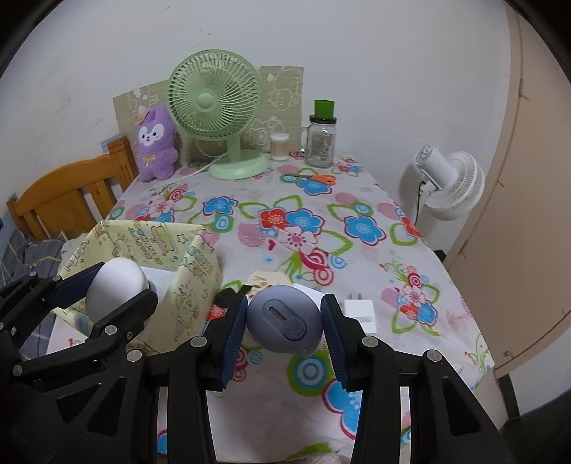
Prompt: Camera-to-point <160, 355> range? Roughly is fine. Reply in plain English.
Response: That's 7 centimeters.

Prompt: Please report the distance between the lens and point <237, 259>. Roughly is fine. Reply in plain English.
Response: Roughly 33 centimeters from the viewpoint.

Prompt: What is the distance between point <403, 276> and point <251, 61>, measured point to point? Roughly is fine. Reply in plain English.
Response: Roughly 64 centimeters in a straight line.

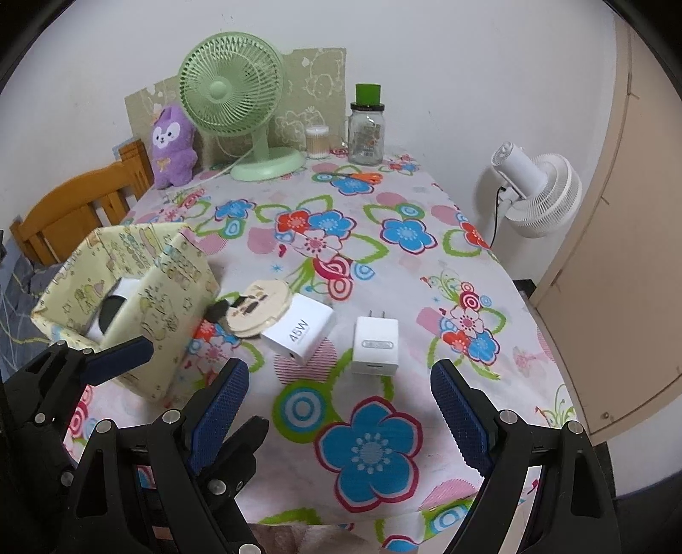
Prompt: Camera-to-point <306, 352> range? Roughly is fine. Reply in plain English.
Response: That's 21 centimeters.

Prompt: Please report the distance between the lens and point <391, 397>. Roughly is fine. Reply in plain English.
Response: Roughly 21 centimeters from the viewpoint.

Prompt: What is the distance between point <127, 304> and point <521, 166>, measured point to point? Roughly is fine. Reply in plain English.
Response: Roughly 79 centimeters in a straight line.

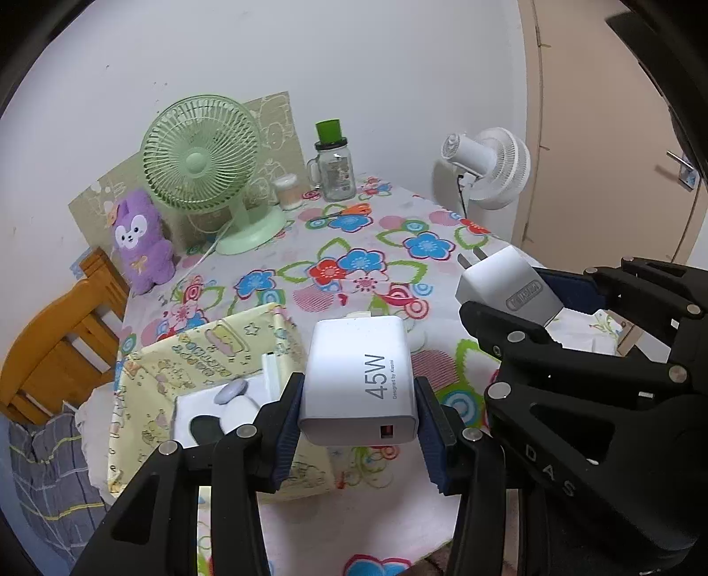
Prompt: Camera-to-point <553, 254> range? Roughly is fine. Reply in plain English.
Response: That's 110 centimeters.

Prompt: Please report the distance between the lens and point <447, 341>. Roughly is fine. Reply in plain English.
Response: Roughly 29 centimeters from the viewpoint.

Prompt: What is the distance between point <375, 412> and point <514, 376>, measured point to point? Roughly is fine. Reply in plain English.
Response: Roughly 5 centimeters in a straight line.

